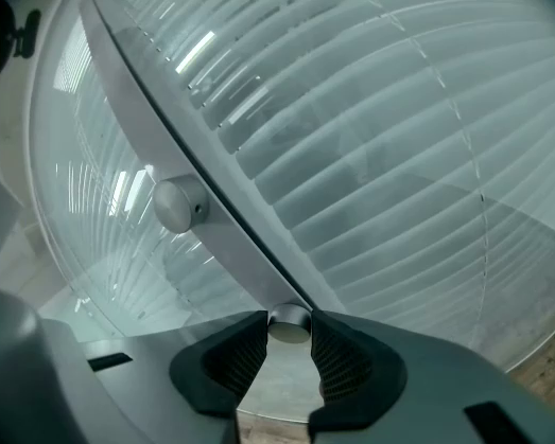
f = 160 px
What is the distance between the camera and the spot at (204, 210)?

Roughly 9.8 cm from the viewpoint.

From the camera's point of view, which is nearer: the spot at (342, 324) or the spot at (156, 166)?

Should be the spot at (342, 324).

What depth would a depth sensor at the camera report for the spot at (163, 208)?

It's 8.7 cm away.

